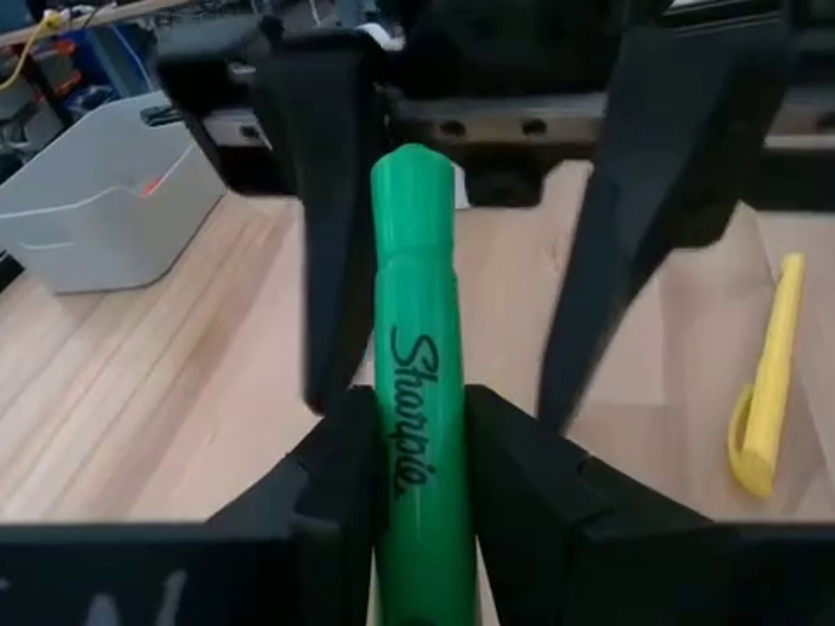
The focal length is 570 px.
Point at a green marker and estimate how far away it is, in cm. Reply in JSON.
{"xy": [427, 553], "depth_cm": 8.7}
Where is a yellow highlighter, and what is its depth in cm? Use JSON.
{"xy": [759, 409], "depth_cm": 22.0}
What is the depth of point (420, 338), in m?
0.100
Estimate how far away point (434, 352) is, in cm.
9.9
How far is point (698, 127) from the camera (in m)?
0.099
